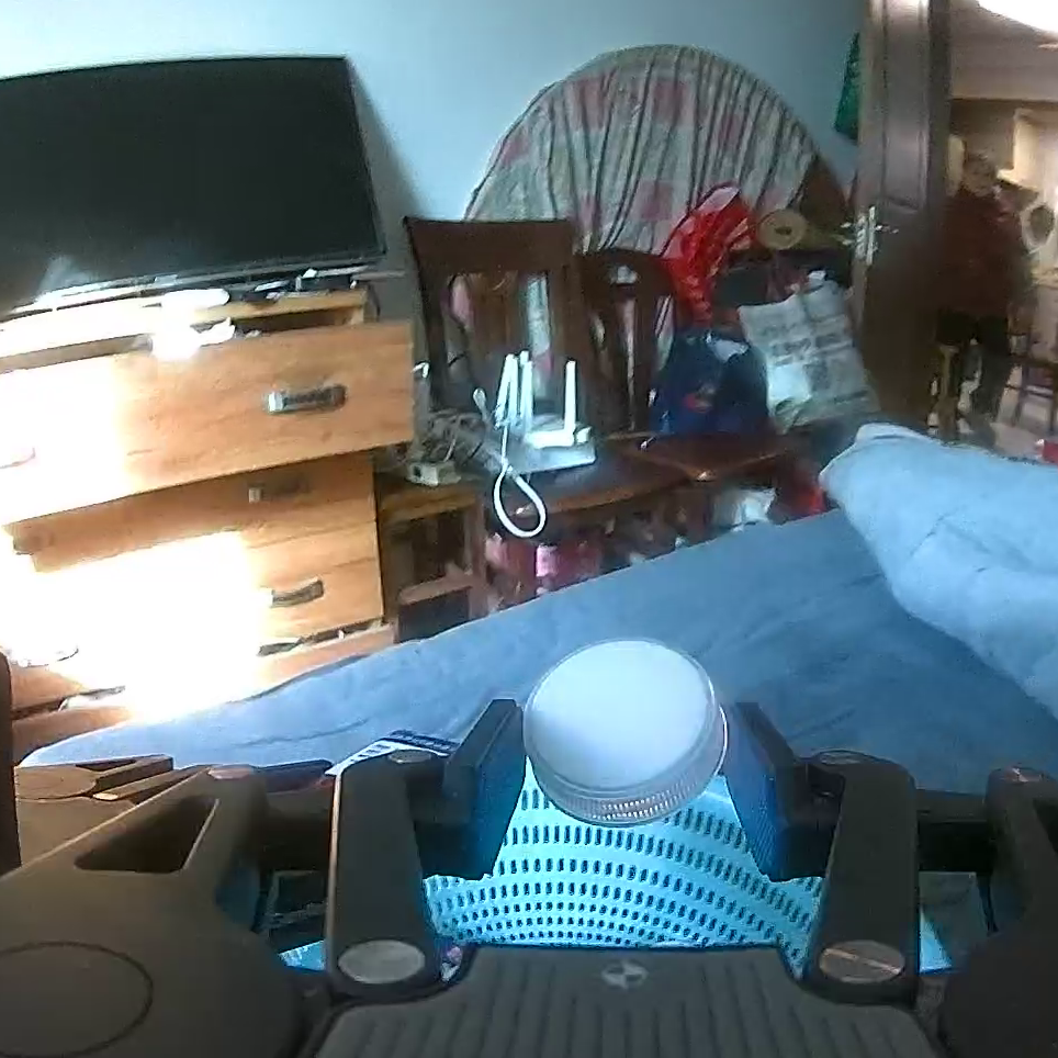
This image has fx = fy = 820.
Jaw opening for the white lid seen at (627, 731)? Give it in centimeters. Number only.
3.0

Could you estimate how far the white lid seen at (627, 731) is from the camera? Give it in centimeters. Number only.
12.3

